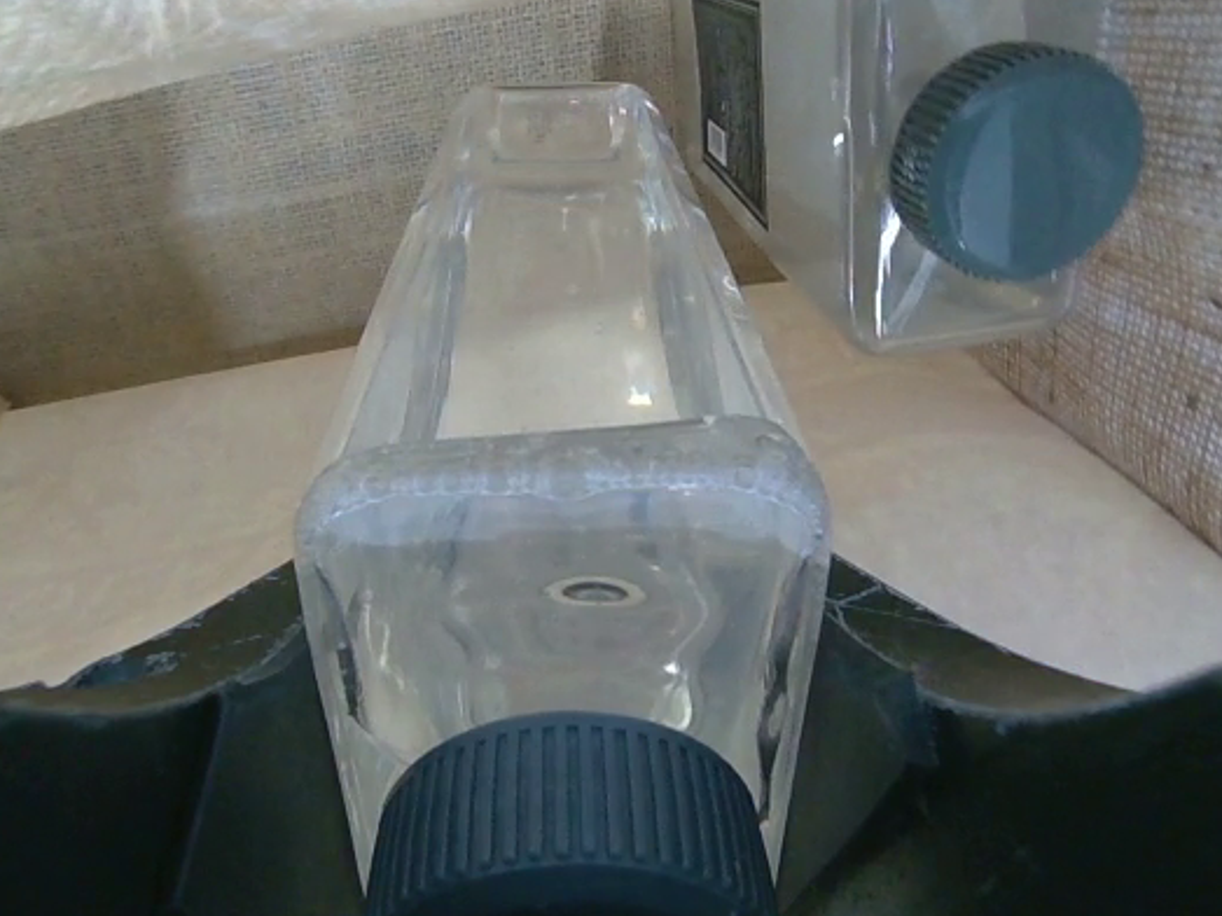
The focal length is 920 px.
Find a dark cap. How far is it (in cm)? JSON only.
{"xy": [1015, 167], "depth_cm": 13.7}
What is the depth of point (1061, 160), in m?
0.137
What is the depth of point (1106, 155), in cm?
13.6
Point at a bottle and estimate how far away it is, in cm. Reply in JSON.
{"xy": [564, 526], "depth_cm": 8.0}
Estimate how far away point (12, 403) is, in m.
0.327
